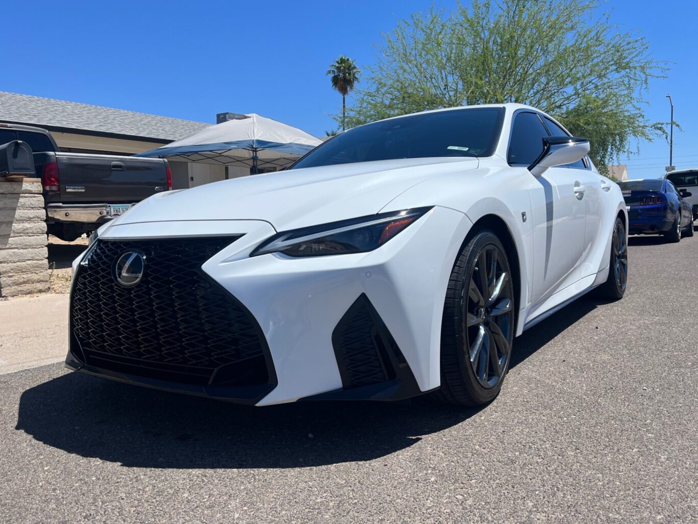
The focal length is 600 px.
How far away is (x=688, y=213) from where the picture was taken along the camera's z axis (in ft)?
44.4

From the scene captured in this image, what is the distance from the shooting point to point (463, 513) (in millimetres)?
1981

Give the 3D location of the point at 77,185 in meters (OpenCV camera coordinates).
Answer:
(-3.75, -1.06, 8.28)

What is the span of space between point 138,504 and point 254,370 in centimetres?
60

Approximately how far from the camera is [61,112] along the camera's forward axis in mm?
19108

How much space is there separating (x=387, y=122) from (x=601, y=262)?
2.07 meters

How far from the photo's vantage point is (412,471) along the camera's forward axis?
227cm

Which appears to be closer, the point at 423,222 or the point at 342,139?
the point at 423,222

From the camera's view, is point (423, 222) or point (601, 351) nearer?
point (423, 222)

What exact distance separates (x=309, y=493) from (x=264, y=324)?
2.05 ft

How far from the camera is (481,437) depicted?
100 inches

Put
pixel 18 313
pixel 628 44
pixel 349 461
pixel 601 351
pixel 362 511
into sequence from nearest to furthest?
pixel 362 511
pixel 349 461
pixel 601 351
pixel 18 313
pixel 628 44

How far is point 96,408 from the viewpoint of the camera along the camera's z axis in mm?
3021

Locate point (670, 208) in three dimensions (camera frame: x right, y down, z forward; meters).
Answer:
(6.31, -1.06, 11.63)

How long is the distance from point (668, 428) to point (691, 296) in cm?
353

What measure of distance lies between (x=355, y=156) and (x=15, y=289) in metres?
4.65

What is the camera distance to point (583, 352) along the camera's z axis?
150 inches

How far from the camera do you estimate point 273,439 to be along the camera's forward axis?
102 inches

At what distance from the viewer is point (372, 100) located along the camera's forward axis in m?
16.7

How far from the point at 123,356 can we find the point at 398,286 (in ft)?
4.03

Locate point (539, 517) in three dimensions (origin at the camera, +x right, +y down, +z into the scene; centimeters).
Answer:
(62, 83, 194)

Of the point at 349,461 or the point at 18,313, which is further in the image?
the point at 18,313

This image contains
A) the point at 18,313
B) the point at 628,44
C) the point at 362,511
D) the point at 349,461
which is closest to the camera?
the point at 362,511
